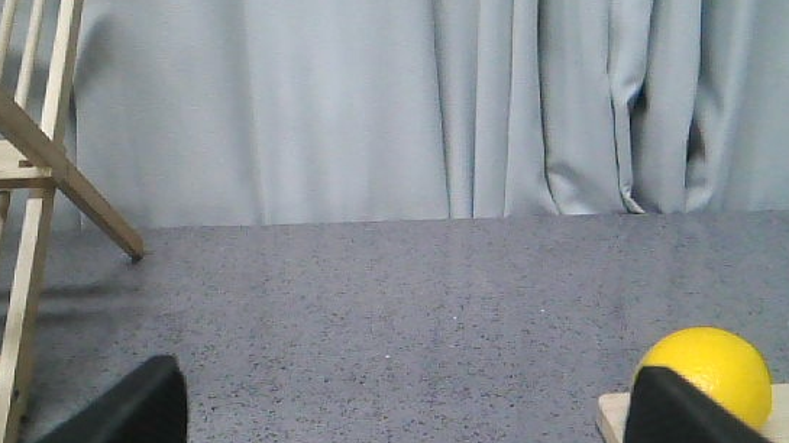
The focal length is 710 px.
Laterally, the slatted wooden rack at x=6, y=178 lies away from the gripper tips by 25.6 cm left.
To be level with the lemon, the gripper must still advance 21.7 cm.
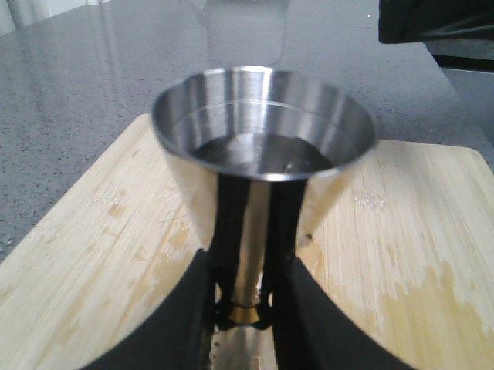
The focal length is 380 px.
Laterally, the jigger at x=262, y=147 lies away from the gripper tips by 0.5 cm right.
